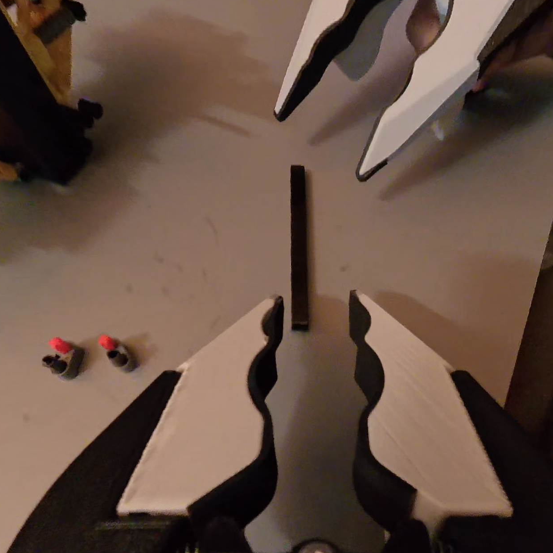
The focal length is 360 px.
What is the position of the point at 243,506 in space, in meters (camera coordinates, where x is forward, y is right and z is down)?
(0.063, -0.006, 0.044)

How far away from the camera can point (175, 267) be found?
0.631 ft

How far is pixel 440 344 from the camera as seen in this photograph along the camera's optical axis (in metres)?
0.170

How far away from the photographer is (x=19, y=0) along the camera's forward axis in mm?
203

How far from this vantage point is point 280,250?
0.199m

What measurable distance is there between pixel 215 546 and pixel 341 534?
102 mm

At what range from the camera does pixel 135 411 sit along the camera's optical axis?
8.3 cm

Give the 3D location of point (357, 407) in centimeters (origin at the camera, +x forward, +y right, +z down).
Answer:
(15.4, 3.7, 6.1)

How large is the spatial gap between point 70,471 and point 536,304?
0.764 feet

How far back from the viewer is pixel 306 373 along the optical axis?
0.533 ft

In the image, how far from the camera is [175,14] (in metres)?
0.303

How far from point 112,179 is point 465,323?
20.6 cm

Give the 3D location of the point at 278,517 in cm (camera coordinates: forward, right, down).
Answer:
(13.1, 0.1, 9.7)

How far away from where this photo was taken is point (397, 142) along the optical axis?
173 mm

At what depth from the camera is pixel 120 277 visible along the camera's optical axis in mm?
189
